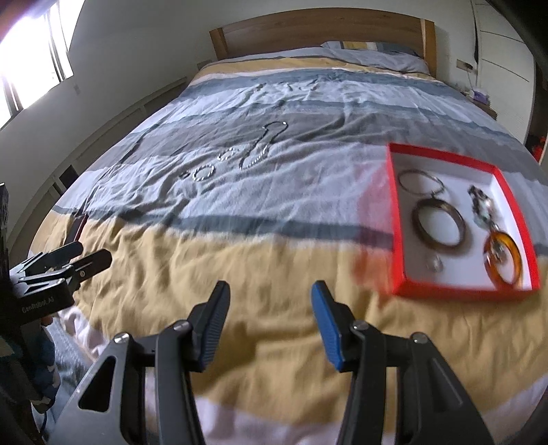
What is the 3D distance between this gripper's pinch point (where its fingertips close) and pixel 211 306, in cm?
4.7

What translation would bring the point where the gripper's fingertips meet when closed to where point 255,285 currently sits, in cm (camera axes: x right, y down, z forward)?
(-1.5, 1.4, 5.8)

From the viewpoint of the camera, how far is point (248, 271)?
0.198m

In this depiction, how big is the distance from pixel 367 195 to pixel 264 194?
0.430 ft

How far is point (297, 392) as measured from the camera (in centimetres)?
11.8

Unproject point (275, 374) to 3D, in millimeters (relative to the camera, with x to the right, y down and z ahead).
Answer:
(4, 111, 135)

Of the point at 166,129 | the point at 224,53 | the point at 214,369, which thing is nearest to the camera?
the point at 214,369

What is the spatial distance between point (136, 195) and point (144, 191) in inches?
0.67

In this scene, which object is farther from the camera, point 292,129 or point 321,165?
point 292,129

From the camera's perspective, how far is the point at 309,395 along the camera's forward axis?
11.4 cm

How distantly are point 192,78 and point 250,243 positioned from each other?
2.265 metres

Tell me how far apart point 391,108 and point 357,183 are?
353 mm

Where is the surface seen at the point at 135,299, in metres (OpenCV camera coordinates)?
(-0.150, 0.077, 0.189)

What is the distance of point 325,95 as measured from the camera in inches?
20.61

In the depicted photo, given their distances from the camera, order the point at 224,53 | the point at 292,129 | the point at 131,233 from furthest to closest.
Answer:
the point at 224,53
the point at 292,129
the point at 131,233

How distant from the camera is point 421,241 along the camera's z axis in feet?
0.599

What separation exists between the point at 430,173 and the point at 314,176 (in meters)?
0.180

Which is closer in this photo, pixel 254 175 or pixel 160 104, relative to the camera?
pixel 254 175

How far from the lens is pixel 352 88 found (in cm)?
56.1

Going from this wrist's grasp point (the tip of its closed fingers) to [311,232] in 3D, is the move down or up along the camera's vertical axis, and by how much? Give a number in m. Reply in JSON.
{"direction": "up", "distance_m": 0.034}

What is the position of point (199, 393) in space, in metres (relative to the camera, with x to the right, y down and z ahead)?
(-0.060, 0.138, 0.131)

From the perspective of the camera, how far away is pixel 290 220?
0.232 m

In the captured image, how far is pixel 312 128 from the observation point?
370mm

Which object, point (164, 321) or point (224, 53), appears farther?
point (224, 53)

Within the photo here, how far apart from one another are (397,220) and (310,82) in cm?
76.4

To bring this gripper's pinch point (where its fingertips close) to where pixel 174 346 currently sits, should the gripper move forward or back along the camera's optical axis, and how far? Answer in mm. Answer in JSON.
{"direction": "back", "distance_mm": 67}

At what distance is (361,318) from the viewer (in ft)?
0.502
